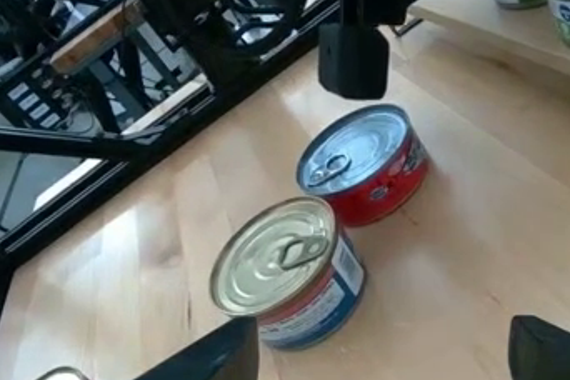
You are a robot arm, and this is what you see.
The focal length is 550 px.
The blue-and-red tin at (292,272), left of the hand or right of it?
left
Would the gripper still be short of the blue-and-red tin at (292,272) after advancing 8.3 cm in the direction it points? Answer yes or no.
yes
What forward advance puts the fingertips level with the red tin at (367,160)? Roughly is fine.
0.24 m
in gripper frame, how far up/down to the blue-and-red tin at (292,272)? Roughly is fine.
down 0.06 m
